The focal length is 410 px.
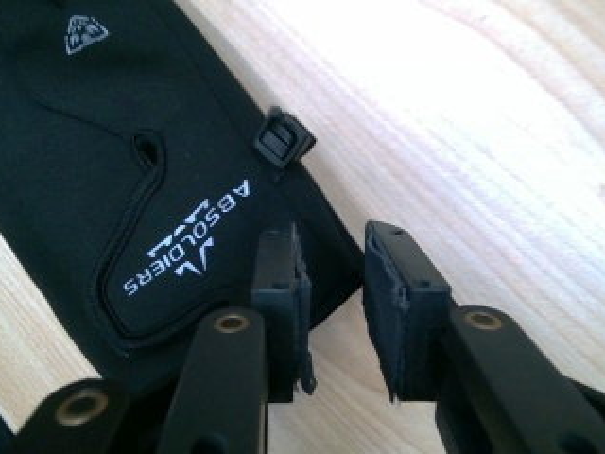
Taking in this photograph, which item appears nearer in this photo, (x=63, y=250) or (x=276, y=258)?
(x=276, y=258)

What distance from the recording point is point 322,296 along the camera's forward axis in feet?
0.399

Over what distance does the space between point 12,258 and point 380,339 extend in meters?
0.152

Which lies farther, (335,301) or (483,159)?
(483,159)

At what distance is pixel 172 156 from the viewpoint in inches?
5.45

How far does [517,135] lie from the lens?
15.0cm

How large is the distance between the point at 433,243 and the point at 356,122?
0.175 ft

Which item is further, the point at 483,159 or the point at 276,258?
the point at 483,159

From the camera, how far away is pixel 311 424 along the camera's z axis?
147mm

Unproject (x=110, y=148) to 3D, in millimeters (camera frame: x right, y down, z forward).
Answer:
(-67, -27, 142)

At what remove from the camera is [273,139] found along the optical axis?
0.133m

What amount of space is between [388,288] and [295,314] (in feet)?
0.068

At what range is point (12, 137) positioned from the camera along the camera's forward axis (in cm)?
14.4

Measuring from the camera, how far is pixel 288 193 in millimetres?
134

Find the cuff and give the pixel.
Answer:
(86, 150)

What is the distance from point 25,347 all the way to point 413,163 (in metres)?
0.164

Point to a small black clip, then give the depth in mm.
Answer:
(280, 139), 133 mm

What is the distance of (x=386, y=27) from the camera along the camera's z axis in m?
0.158

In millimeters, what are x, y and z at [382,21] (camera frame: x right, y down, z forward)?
(31, -79, 158)
